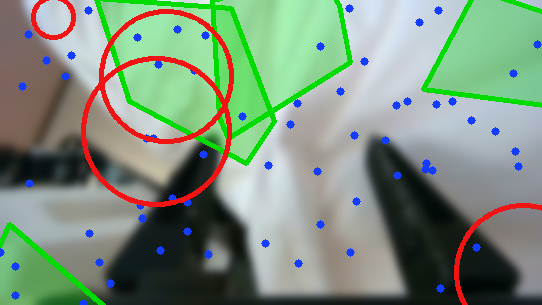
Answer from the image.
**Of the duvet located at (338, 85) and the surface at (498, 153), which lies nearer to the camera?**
surface at (498, 153)

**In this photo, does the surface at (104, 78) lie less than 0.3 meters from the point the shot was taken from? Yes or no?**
No

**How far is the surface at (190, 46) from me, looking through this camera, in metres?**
0.378

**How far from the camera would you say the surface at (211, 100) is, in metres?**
0.369

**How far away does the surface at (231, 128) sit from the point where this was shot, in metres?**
0.345

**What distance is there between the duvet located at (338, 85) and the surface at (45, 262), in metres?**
0.340

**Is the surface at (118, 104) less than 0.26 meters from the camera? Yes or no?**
No

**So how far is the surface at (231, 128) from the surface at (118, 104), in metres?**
0.295

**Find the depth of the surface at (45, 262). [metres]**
0.276

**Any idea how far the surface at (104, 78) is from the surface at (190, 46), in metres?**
0.225

